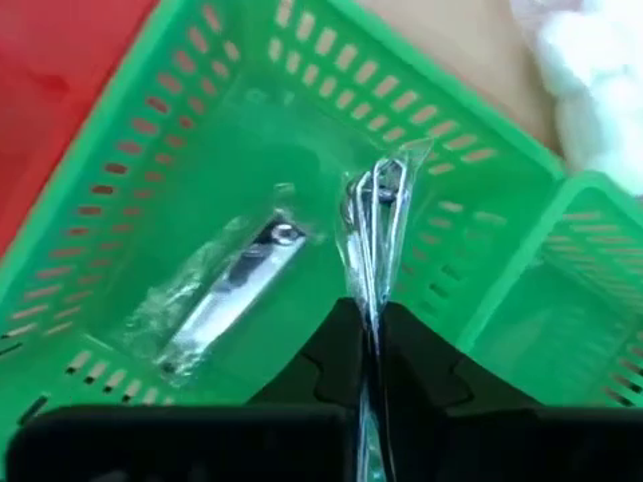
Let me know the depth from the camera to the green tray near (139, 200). 15.4 cm.
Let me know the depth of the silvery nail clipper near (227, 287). 16.0 cm.
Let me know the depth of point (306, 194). 16.6 cm.
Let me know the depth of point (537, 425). 3.6 cm.
